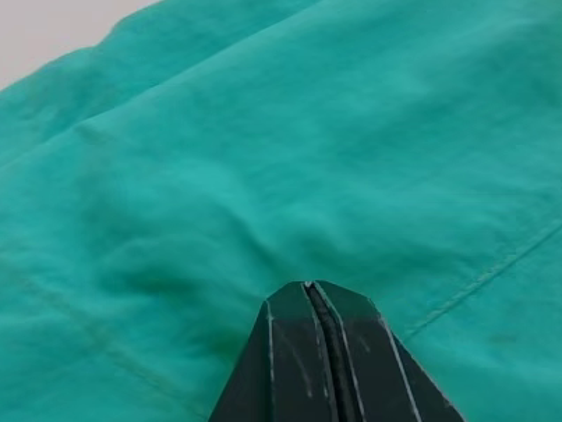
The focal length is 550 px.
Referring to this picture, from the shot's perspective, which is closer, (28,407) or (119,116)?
(28,407)

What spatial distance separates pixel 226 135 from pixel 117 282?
39 millimetres

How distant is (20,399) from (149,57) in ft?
0.263

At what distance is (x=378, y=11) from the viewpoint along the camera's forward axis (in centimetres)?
13.0

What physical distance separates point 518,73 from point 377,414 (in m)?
0.087

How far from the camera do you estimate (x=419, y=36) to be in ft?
0.416

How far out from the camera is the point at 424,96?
0.383ft

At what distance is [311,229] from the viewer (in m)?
0.101

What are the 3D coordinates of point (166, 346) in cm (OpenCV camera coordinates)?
(-1.9, 2.3, 9.0)

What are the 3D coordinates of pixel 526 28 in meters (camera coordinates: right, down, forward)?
(0.053, -0.039, 0.124)

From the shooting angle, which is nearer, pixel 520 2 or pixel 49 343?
pixel 49 343

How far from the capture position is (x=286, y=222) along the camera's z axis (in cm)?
10.2

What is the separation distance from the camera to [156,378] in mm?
87

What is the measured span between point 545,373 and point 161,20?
4.42 inches

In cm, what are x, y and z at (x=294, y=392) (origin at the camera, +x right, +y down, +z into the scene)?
(0.2, 2.1, 6.2)

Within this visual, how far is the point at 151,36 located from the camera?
132 mm

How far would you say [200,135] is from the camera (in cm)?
11.5

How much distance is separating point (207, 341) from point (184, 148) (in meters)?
0.041

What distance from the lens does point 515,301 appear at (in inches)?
3.90
